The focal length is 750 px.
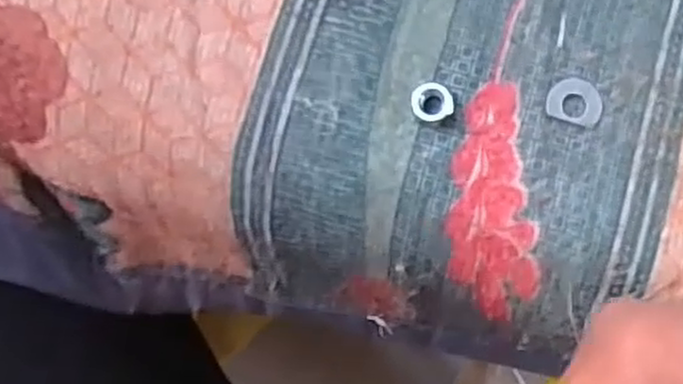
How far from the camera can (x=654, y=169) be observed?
0.23 metres

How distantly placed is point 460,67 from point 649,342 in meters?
0.11

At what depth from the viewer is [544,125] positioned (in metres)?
0.24

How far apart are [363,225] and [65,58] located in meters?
0.11

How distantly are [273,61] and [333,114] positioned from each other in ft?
0.09

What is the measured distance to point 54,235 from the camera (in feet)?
1.01

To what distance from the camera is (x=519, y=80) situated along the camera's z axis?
242mm

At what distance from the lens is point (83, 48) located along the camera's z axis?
0.864ft

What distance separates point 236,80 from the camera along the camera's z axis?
255mm

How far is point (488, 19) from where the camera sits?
9.64 inches

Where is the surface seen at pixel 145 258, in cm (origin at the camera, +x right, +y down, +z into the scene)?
(-7.2, 2.4, 31.5)

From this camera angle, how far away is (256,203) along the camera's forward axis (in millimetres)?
262

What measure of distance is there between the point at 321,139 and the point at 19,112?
10.4 centimetres

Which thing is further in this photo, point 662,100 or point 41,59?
point 41,59

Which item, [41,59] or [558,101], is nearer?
[558,101]

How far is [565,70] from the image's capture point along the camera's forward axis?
0.24m

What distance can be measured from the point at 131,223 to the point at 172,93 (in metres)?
0.06

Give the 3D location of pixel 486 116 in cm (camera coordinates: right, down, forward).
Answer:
(4.8, -2.5, 24.3)

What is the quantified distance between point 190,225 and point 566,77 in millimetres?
146

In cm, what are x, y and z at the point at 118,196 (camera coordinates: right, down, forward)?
(-7.5, 0.0, 28.3)
